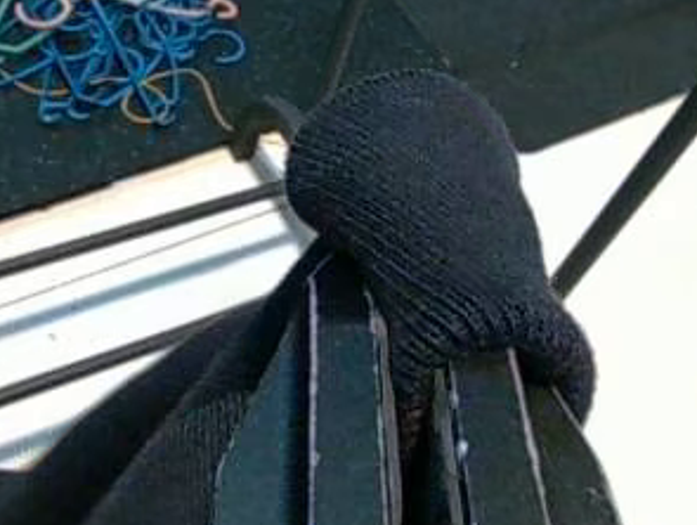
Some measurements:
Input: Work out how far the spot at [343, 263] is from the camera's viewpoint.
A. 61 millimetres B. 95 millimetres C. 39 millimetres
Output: B
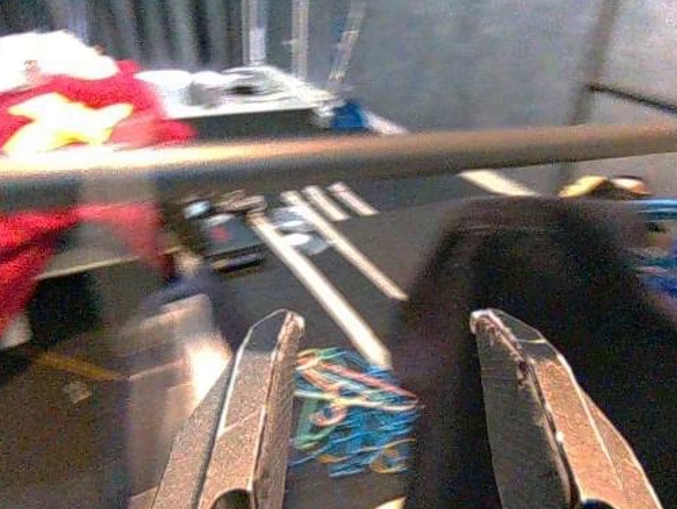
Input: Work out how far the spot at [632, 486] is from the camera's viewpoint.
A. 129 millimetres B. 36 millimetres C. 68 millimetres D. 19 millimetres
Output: C
